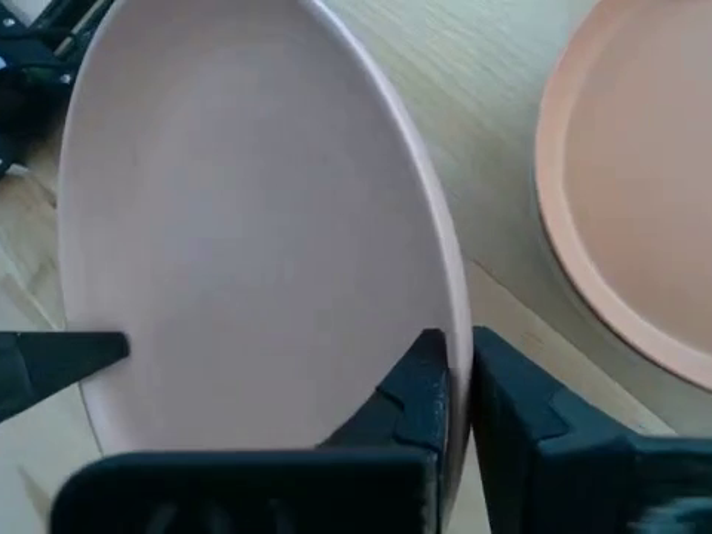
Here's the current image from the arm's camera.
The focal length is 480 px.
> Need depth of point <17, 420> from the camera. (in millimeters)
484 millimeters.
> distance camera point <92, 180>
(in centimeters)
19.9 centimeters.
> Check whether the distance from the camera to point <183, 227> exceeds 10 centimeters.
Yes.
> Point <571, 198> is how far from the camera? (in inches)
7.4 inches.
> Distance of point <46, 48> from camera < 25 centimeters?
No.
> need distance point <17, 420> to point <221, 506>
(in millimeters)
555 millimeters.
